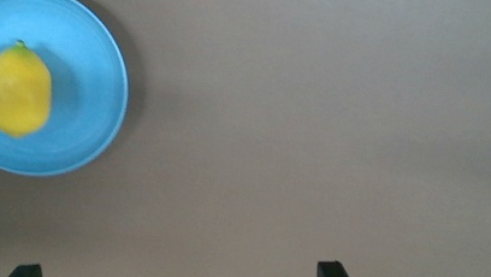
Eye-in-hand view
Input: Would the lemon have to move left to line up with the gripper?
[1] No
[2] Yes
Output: [1]
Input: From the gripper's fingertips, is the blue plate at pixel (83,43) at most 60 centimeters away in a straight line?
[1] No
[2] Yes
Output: [2]
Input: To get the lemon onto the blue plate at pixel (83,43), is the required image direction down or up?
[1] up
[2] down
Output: [1]
